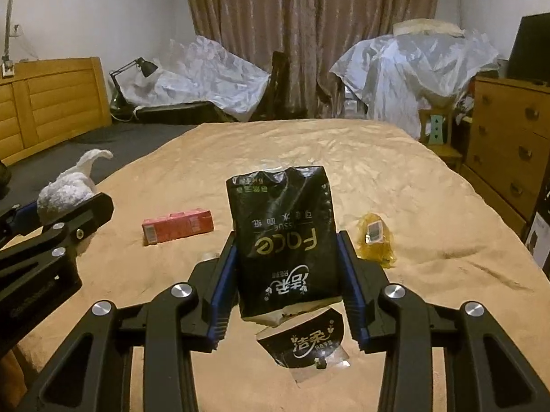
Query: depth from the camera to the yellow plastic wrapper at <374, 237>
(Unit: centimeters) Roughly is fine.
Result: About 39 cm
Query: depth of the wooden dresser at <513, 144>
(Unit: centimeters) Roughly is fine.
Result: About 104 cm
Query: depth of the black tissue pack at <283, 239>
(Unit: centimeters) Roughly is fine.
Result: About 10 cm
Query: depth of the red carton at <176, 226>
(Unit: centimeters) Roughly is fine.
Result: About 45 cm
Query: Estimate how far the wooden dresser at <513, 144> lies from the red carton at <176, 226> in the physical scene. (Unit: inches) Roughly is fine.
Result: About 58 in
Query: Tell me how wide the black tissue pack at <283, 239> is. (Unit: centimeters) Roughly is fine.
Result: About 4 cm
